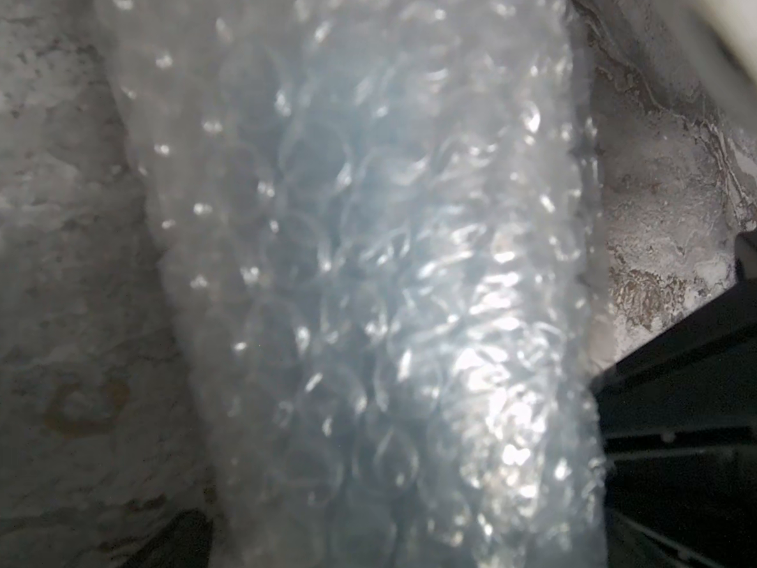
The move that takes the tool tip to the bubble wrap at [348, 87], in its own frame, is one centimetre to the left, nine centimetres up and zero centimetres forward.
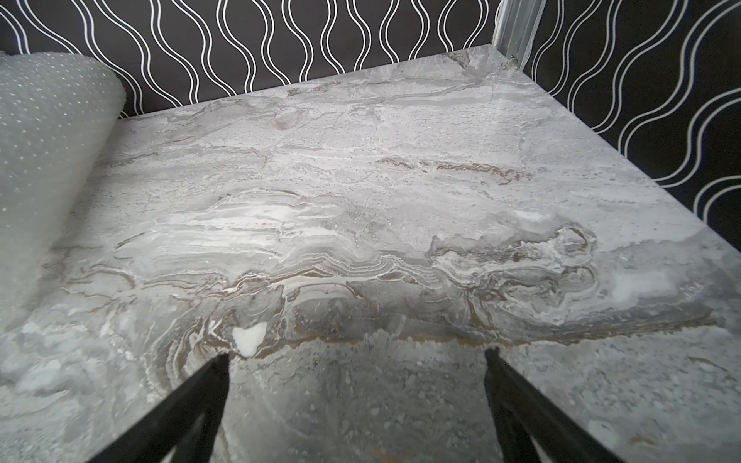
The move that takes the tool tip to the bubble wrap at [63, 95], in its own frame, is thirty centimetres to the left, eight centimetres up and twenty-two centimetres forward.
